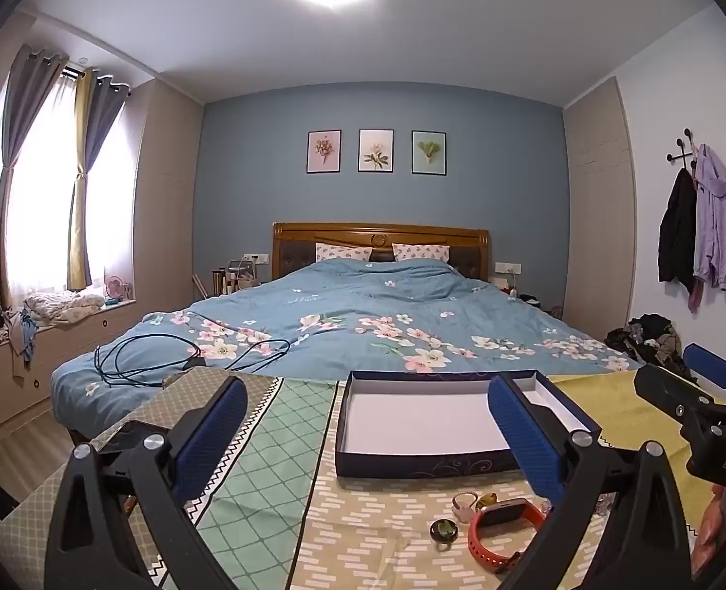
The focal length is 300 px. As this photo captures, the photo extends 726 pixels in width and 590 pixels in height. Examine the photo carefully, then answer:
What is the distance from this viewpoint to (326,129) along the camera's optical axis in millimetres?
2358

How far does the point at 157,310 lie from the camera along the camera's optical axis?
2.17 metres

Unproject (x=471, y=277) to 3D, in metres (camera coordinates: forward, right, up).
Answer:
(2.319, 0.876, 0.137)

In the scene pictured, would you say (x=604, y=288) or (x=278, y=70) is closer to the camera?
(x=604, y=288)

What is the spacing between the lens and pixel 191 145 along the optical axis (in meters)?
2.35

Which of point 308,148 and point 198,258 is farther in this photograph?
point 198,258

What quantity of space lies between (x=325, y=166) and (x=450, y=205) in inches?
43.84

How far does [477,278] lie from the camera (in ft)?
7.63

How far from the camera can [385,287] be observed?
1.73m

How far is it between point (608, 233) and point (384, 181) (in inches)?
74.62

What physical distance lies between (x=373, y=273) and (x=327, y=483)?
6.131ft

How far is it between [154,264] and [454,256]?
2.51 meters

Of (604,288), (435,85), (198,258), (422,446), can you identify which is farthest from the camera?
(198,258)

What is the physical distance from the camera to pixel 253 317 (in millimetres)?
1158

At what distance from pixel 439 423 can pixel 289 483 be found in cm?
19.6

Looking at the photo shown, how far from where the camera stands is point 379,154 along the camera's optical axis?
92.62 inches

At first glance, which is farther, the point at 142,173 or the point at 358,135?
the point at 358,135

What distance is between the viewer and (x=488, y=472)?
24.2 centimetres

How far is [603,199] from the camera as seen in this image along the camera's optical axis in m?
1.70

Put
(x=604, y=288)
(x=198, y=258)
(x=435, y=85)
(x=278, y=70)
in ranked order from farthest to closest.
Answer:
(x=198, y=258), (x=435, y=85), (x=278, y=70), (x=604, y=288)

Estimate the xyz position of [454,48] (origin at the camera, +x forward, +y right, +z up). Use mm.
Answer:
(1594, 673, 1831)

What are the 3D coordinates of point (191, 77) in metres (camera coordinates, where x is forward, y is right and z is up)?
(1.796, -1.530, 1.912)

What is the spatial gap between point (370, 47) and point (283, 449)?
2.48m
